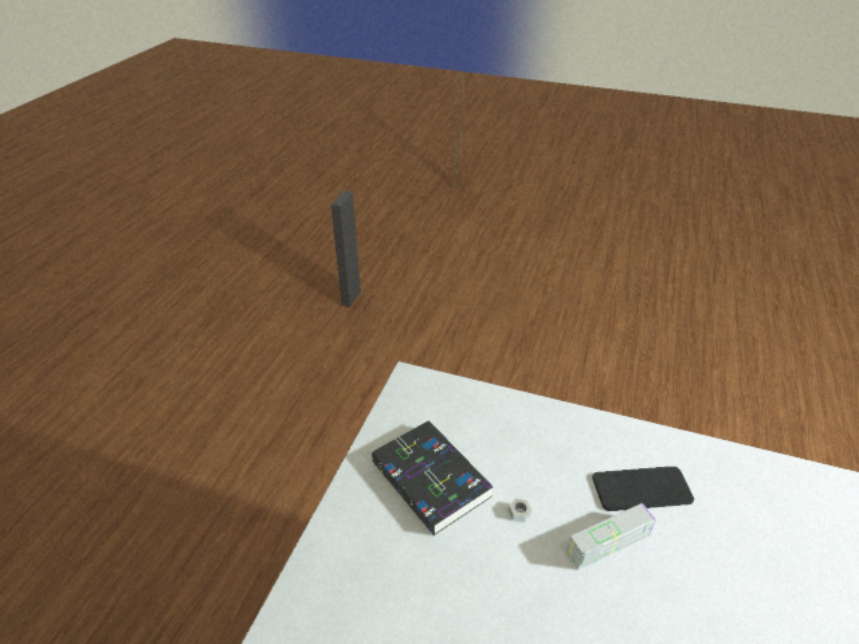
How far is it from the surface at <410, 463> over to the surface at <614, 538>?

0.351 m

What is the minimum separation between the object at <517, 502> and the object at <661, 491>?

0.123 m

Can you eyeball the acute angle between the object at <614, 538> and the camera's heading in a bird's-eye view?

65 degrees

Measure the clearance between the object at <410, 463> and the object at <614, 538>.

0.148 m

